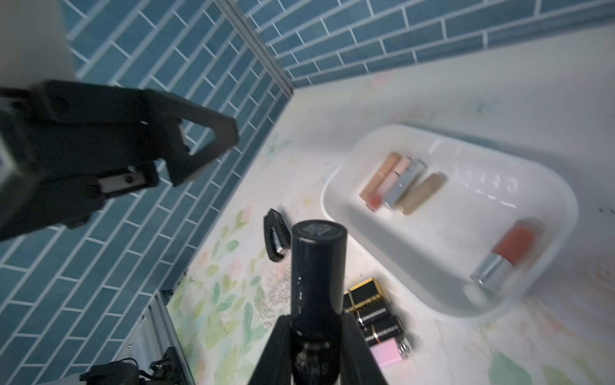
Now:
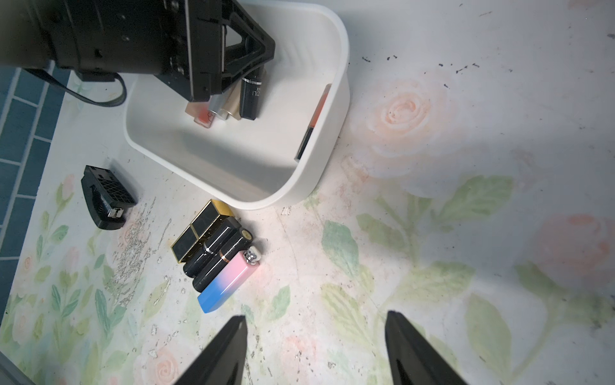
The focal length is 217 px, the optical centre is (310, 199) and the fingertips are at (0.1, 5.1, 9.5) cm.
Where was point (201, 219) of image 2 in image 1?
[360, 291]
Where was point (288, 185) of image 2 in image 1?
[478, 316]
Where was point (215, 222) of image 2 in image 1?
[373, 300]
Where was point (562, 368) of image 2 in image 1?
out of view
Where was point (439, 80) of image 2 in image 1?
out of view
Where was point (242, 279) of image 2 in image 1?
[388, 365]
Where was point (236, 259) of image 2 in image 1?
[390, 344]
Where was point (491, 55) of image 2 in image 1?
out of view
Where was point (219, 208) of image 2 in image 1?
[377, 288]
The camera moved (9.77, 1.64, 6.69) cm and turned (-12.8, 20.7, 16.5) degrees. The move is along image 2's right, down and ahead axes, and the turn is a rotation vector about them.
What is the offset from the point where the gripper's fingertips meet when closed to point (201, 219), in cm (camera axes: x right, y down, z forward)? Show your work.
In image 1: (360, 291)
Lens distortion: small
With the camera's turn undone = (360, 291) rotated by (12.8, -20.7, -16.5) degrees = (296, 231)
Disparity in x = 296 − 201 = 95 px
Pixels from centre = 296 − 310 = -14 px
Depth = (focal length × move right − pixels from centre × move ahead) ÷ disparity = (217 × 9.77 − (-14) × 6.69) ÷ 95 = (2120.09 − (-93.66)) ÷ 95 = 2213.75 ÷ 95 = 23.3 cm
Right of the camera = (x − centre x) × depth ÷ focal length = (201 − 310) × 23.3 ÷ 217 = -11.7 cm
Down from the camera = (y − centre y) × depth ÷ focal length = (219 − 199) × 23.3 ÷ 217 = 2.1 cm
From the fingertips = (right, down, depth) − fingertips = (-11.7, 2.1, 23.3) − (0.1, 5.1, 9.5) = (-11.8, -3.0, 13.8) cm
Would closing now pinch that exact spot? no
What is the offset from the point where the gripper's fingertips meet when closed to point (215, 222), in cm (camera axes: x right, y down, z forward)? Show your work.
In image 1: (373, 300)
Lens distortion: small
With the camera's turn undone = (373, 300) rotated by (12.8, -20.7, -16.5) degrees = (309, 234)
Disparity in x = 309 − 215 = 94 px
Pixels from centre = 309 − 310 = -1 px
Depth = (focal length × move right − pixels from centre × move ahead) ÷ disparity = (217 × 9.77 − (-1) × 6.69) ÷ 94 = (2120.09 − (-6.69)) ÷ 94 = 2126.78 ÷ 94 = 22.6 cm
Right of the camera = (x − centre x) × depth ÷ focal length = (215 − 310) × 22.6 ÷ 217 = -9.9 cm
Down from the camera = (y − centre y) × depth ÷ focal length = (222 − 199) × 22.6 ÷ 217 = 2.4 cm
From the fingertips = (right, down, depth) − fingertips = (-9.9, 2.4, 22.6) − (0.1, 5.1, 9.5) = (-10.0, -2.7, 13.1) cm
Would closing now pinch that exact spot? no
